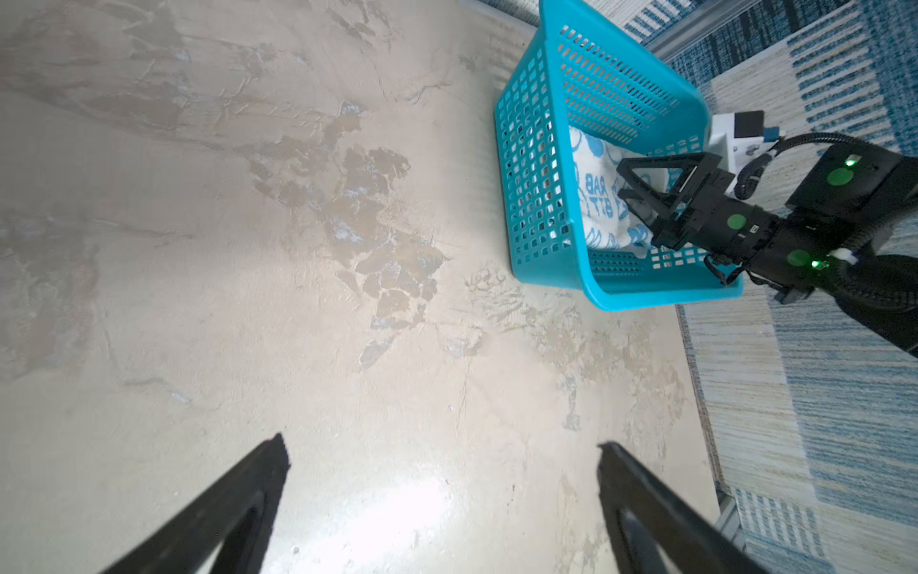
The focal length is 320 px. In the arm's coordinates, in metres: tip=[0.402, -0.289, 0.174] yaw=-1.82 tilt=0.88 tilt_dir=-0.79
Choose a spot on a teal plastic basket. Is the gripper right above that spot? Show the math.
Teal plastic basket: pixel (588, 80)
Where the gripper would land: (317, 408)
Offset right in the image ≈ 0.253 m
Offset up in the image ≈ 0.323 m
Image right, in the arm's axes = (cos(yaw), sin(yaw)) = (cos(-1.82), sin(-1.82)) = (-0.247, -0.969)
Image up, in the arm's axes = (-sin(yaw), cos(yaw)) = (0.969, -0.247)
Move = offset right × image right + offset up × image up = 0.253 × (-0.247, -0.969) + 0.323 × (0.969, -0.247) = (0.250, -0.325) m
Target = tip + move = (0.402, -0.289) + (0.250, -0.325) = (0.652, -0.614) m
Length of the move = √(0.250² + (-0.325)²) = 0.410 m
Lined up (within 0.02 m)? 0.410 ≥ 0.02, so no
